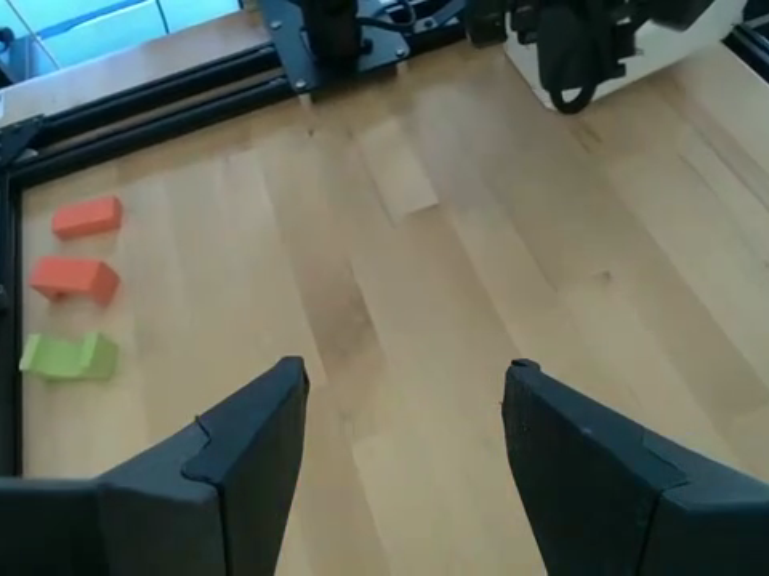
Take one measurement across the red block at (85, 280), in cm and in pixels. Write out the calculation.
Actual span ≈ 7.3 cm
Edge pixels: (31, 275), (117, 284)
Apparent span = √((117 − 31)² + (284 − 275)²) = 86 px
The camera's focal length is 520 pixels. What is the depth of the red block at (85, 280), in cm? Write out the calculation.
Distance from the camera = focal length × actual span ÷ apparent span = 520 × 7.3 ÷ 86 = 44.1 cm
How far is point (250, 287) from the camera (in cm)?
44.7
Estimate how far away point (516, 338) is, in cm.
39.3
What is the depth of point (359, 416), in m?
0.379
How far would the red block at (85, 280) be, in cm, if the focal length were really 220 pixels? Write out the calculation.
Distance from the camera = focal length × actual span ÷ apparent span = 220 × 7.3 ÷ 86 = 18.7 cm
